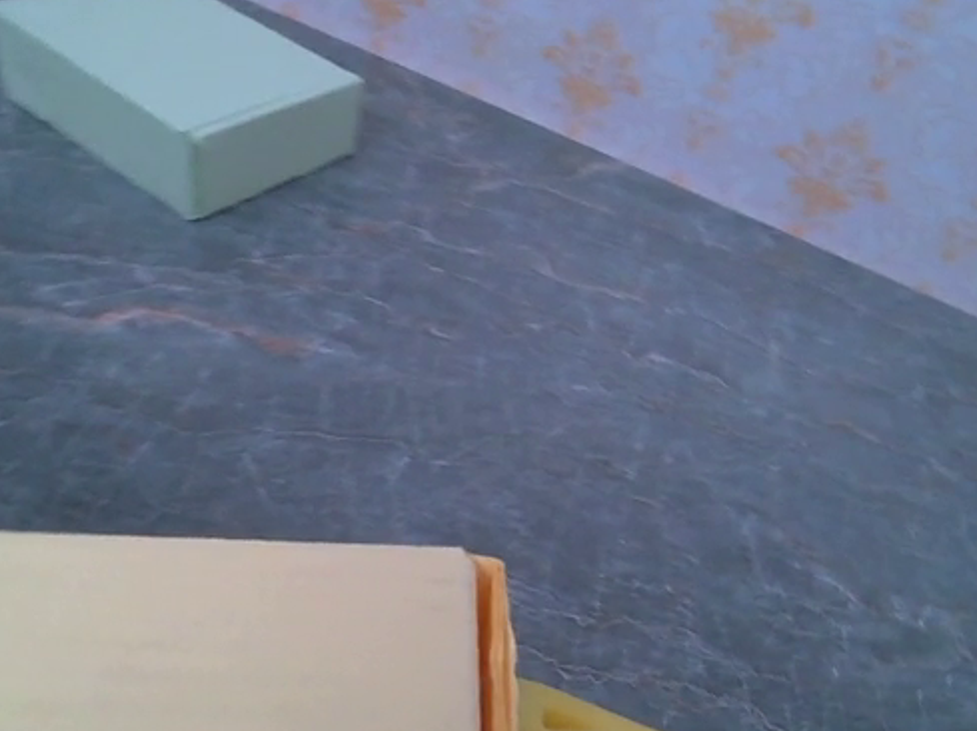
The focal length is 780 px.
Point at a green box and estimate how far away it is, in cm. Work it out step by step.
Location: (172, 84)
Opposite edges: (2, 0), (312, 169)
Apparent size = √((312 − 2)² + (169 − 0)²) = 353 px
True size ≈ 16.6 cm
Depth = focal length × true size / apparent size = 780 × 16.6 / 353 = 36.7 cm
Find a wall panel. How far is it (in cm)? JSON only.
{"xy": [144, 702], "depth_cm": 6.1}
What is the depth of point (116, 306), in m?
0.304
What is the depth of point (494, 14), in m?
0.451
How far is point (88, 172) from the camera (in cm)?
36.0
